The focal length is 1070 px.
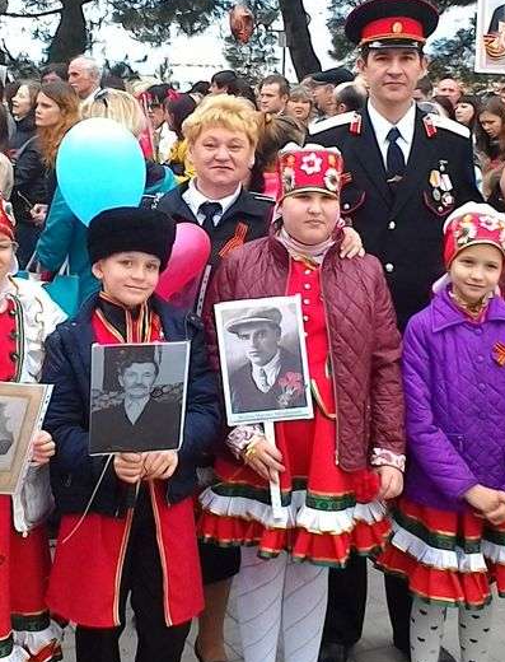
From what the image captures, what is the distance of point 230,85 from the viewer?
30.7 ft

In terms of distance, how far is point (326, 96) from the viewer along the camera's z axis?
10.1 metres

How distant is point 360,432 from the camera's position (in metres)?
3.20

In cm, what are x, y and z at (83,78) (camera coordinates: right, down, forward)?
(-133, -198, 839)

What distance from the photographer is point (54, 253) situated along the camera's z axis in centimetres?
412

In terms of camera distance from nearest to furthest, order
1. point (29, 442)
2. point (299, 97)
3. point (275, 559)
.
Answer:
point (29, 442)
point (275, 559)
point (299, 97)

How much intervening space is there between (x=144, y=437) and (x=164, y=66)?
63.6ft

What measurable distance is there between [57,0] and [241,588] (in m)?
19.8

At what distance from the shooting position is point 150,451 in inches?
110

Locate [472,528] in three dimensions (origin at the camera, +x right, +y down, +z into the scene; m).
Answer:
(0.67, 0.60, 3.23)

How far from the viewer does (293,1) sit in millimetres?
20321

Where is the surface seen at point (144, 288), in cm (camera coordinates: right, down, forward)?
(-30, -12, 301)

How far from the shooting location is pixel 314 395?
10.5 ft

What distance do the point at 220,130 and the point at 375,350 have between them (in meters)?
0.89

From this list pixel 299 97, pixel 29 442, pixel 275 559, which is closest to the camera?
pixel 29 442

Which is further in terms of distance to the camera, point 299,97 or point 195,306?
point 299,97

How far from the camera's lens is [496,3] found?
3.70m

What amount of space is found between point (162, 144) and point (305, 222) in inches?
246

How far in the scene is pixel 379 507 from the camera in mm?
3276

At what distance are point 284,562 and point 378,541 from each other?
1.03 ft

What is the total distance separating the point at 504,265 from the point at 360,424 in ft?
2.58

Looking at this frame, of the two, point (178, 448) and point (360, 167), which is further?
point (360, 167)

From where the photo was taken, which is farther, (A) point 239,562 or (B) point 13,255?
(A) point 239,562
